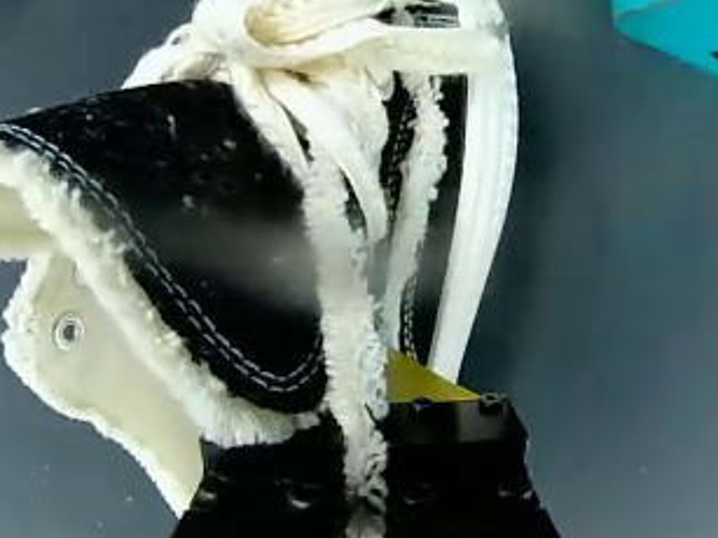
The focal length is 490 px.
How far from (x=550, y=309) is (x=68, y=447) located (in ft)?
0.87

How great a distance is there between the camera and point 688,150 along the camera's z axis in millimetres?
220

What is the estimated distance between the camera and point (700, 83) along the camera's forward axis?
8.33 inches

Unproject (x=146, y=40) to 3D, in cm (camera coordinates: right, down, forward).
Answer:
(-9.5, -9.6, 18.5)

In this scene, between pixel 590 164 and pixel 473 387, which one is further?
pixel 473 387

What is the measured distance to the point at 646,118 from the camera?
21.4 centimetres

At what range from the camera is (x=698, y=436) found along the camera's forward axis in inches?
10.67

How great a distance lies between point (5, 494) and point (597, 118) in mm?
408

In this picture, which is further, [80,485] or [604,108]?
[80,485]

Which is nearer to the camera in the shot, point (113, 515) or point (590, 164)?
point (590, 164)

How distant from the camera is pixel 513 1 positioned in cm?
19.5

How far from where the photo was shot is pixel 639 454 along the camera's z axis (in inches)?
10.45

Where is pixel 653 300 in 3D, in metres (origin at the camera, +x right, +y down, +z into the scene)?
(0.161, 0.024, 0.238)

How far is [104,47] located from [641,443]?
368 millimetres

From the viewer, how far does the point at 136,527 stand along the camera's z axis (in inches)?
9.54

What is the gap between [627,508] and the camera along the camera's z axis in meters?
0.28

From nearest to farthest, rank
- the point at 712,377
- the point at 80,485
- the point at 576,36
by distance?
the point at 576,36 → the point at 80,485 → the point at 712,377

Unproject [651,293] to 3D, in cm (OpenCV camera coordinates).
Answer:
(15.8, 2.0, 23.7)

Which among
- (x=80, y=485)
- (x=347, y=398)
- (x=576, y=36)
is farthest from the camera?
(x=80, y=485)

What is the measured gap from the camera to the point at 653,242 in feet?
0.75

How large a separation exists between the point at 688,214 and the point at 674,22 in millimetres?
109

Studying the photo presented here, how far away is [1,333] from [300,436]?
0.21 meters

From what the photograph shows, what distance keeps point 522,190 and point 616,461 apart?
0.617 ft
